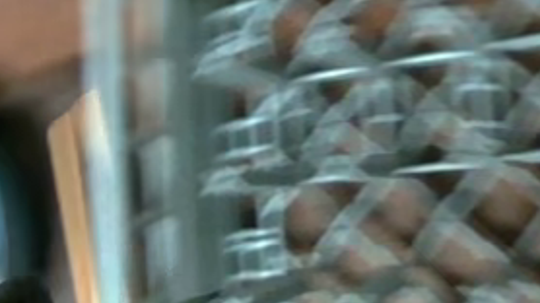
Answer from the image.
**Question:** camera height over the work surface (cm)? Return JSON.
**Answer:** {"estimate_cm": 32.9}

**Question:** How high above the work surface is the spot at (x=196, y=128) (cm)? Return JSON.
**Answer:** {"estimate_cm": 4.1}

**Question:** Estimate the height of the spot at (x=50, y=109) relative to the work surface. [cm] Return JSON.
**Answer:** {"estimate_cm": 0.0}

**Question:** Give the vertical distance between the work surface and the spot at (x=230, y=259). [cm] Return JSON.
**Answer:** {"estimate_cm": 2.1}

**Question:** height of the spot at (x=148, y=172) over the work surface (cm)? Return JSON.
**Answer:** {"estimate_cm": 8.0}

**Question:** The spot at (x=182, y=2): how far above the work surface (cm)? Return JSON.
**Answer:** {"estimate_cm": 4.9}

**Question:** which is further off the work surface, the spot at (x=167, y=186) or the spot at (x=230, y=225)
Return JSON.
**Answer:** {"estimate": "spot at (x=167, y=186)"}

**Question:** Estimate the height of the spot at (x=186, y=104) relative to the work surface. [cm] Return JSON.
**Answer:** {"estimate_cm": 4.9}

